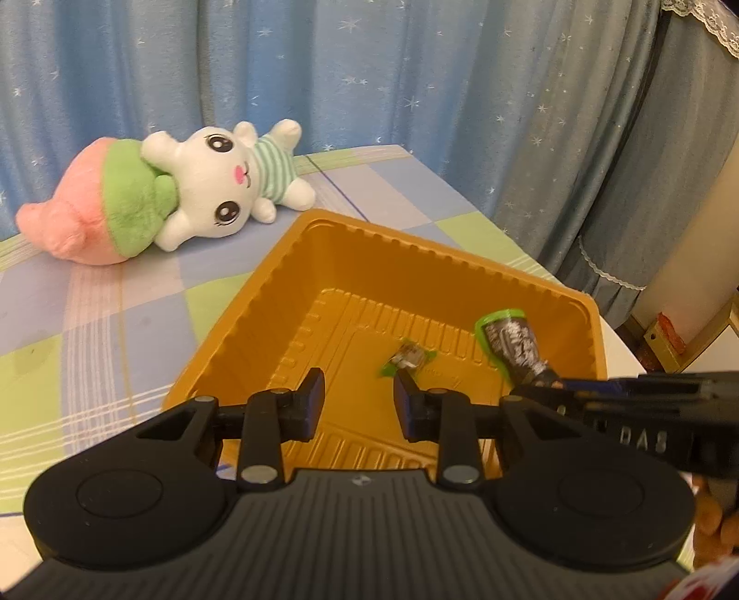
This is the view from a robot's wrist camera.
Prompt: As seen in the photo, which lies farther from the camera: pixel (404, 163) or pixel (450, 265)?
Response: Pixel (404, 163) sits farther back.

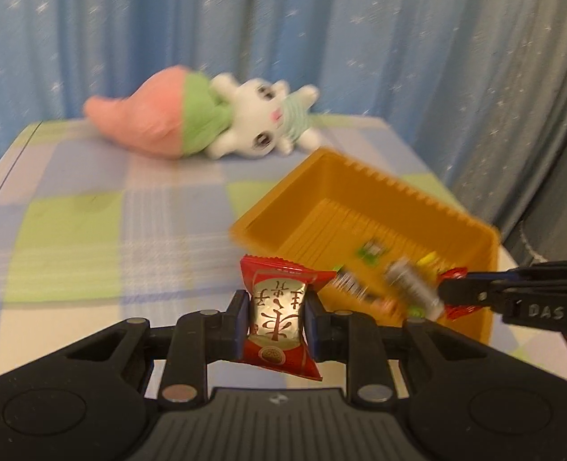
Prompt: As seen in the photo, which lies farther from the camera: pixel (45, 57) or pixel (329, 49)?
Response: Pixel (329, 49) sits farther back.

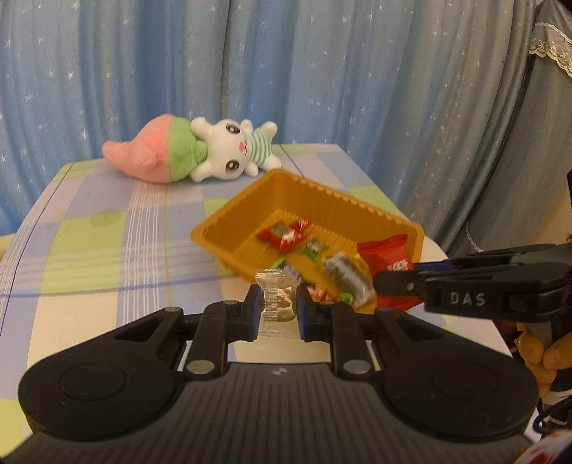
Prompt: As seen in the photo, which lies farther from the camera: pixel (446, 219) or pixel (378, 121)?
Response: Pixel (446, 219) sits farther back.

